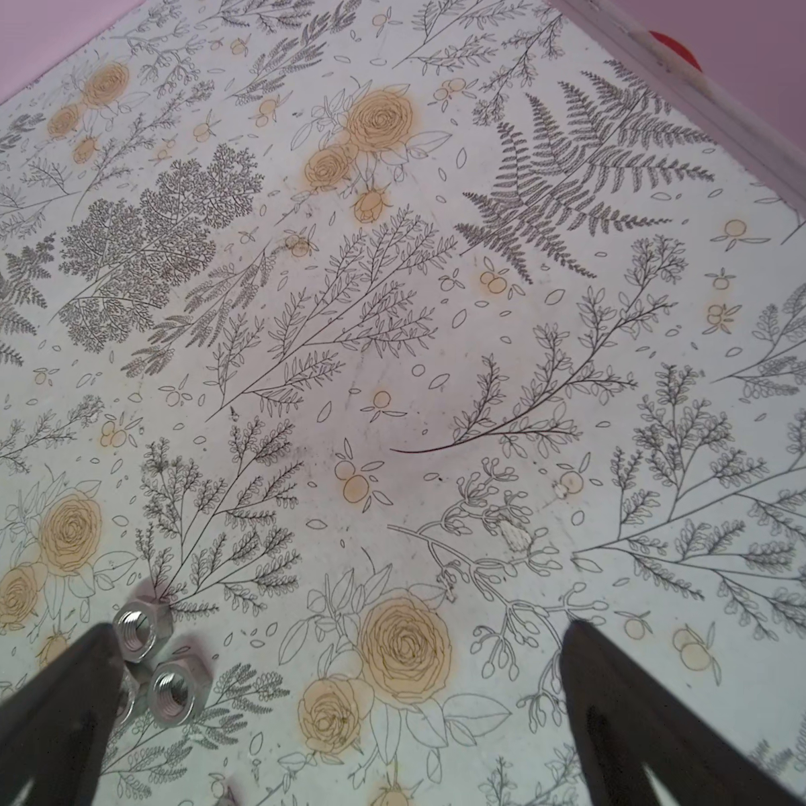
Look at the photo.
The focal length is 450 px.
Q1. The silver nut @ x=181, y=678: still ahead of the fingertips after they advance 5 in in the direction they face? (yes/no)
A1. no

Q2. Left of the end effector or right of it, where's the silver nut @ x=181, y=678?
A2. left

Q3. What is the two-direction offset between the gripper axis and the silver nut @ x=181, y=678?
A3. 2.9 in to the left, 4.5 in down

